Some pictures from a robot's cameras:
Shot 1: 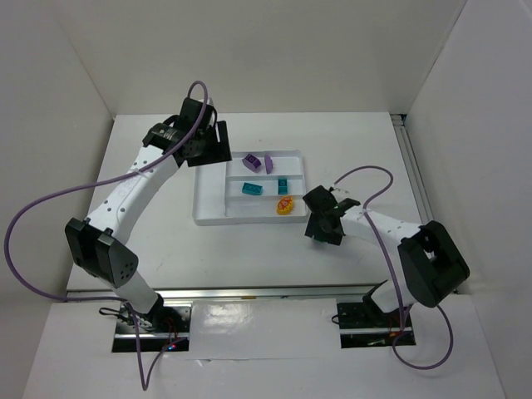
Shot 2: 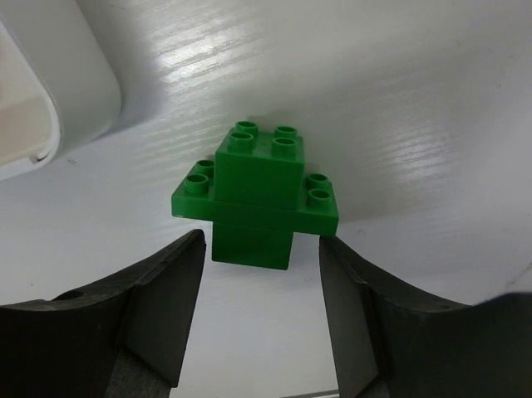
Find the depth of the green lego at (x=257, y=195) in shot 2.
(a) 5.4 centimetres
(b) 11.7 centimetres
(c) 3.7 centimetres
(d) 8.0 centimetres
b
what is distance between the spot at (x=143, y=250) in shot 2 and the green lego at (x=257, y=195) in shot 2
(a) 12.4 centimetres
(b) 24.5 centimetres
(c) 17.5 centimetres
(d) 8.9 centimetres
d
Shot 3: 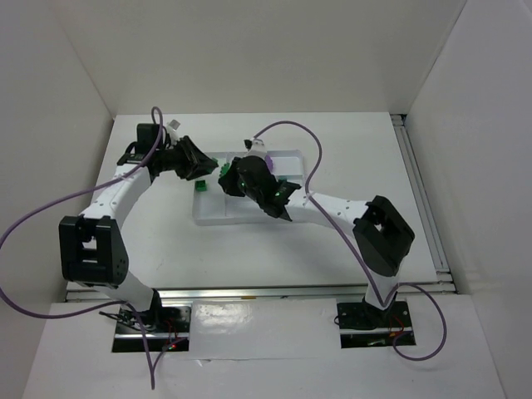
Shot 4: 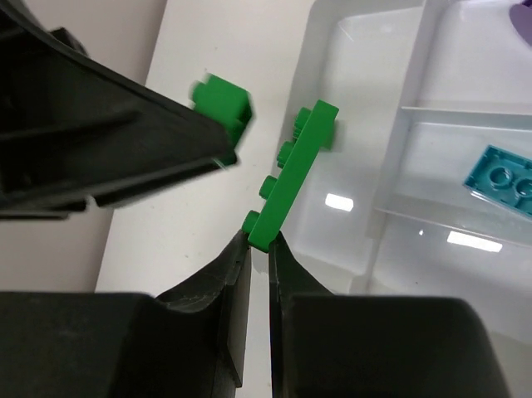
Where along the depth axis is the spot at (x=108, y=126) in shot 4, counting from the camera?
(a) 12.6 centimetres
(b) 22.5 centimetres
a
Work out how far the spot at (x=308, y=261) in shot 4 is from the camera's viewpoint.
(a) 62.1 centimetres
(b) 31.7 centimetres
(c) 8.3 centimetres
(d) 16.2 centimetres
b
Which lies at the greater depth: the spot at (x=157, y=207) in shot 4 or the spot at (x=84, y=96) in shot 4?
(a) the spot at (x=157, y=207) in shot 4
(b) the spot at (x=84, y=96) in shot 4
a
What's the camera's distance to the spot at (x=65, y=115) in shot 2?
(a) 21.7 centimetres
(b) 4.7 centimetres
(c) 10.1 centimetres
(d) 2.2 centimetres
c
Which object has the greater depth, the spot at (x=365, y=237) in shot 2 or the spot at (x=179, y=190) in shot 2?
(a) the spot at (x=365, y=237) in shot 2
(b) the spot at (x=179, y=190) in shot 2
a
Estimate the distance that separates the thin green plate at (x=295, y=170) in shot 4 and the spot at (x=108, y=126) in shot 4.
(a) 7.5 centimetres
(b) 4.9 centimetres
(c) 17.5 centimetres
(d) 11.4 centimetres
a
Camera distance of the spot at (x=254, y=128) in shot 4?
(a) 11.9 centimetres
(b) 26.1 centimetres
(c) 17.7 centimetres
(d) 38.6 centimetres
d
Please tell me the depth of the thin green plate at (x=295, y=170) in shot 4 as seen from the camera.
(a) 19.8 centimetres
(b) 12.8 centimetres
b
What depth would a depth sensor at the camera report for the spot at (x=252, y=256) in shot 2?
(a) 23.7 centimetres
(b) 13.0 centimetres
b
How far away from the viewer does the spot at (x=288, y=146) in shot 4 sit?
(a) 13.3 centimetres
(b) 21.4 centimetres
a
